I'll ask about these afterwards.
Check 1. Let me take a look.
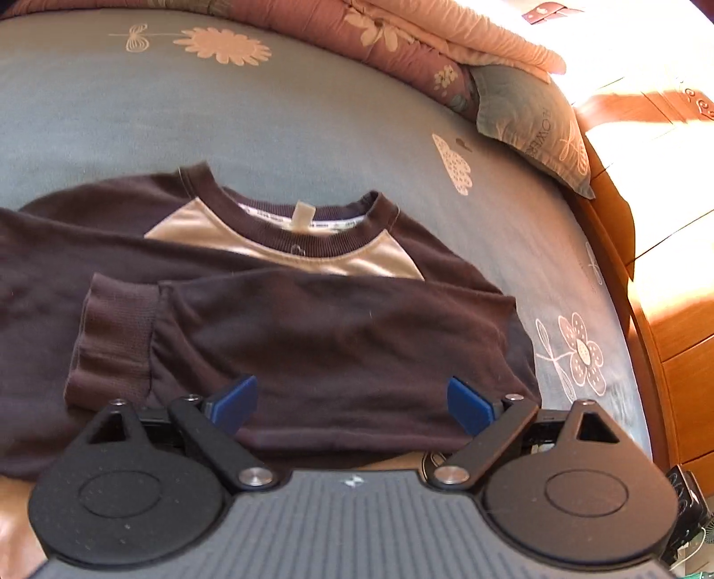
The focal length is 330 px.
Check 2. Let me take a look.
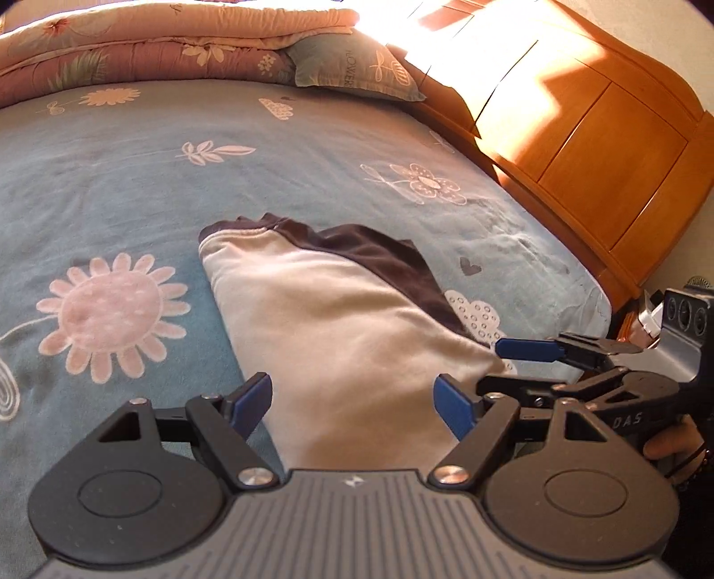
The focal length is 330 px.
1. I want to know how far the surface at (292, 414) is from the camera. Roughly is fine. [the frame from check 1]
~0.19 metres.
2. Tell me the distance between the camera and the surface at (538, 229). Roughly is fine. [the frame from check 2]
~0.69 metres.
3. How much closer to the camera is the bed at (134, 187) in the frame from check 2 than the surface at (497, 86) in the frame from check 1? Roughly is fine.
0.23 metres.
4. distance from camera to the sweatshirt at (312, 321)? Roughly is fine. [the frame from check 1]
~0.21 metres.
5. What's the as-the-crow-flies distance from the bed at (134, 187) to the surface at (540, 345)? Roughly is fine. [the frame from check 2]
~0.47 metres.
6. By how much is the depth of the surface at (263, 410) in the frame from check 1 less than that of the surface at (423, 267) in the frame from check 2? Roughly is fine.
0.19 metres.
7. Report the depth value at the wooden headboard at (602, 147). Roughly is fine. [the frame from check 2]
~0.57 metres.
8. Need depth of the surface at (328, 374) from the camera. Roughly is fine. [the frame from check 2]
~0.22 metres.
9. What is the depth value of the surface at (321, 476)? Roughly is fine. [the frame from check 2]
~0.06 metres.
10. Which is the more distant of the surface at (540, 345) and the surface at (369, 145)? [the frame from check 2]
The surface at (369, 145).
